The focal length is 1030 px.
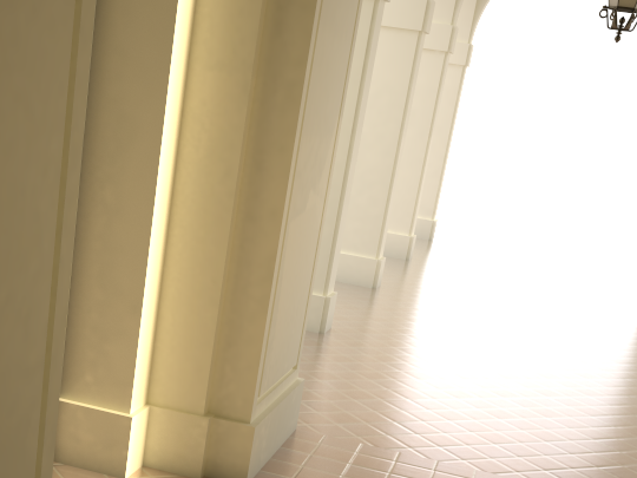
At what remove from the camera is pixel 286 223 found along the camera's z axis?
22.2 ft

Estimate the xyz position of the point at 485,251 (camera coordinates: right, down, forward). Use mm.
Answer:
(3507, 323, 22681)

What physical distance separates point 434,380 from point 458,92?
13.1 meters

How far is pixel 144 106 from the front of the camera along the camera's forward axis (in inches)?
248

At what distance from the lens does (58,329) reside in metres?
3.54

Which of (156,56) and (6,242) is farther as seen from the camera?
(156,56)

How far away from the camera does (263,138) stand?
21.6 feet

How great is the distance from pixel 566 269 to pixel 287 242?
15.9m

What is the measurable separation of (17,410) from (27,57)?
3.60 ft

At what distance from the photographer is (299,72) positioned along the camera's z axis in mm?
6510

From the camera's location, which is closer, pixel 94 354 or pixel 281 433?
pixel 94 354

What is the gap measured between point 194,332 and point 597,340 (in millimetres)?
8988

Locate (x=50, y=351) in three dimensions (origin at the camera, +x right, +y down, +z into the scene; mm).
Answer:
(-925, 375, 3515)

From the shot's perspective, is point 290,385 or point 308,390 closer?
point 290,385

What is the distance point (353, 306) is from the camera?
13995 millimetres

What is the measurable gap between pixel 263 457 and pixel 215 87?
8.21 ft

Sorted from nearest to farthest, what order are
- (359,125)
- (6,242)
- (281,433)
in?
(6,242) → (281,433) → (359,125)

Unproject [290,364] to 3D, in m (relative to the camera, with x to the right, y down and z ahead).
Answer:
(-0.20, 0.92, 7.75)

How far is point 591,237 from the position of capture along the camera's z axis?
30149 mm

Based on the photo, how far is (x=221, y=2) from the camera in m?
6.47

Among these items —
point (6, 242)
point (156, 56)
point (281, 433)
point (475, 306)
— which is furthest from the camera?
point (475, 306)

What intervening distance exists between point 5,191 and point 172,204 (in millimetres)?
3596

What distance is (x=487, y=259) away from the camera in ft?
70.6
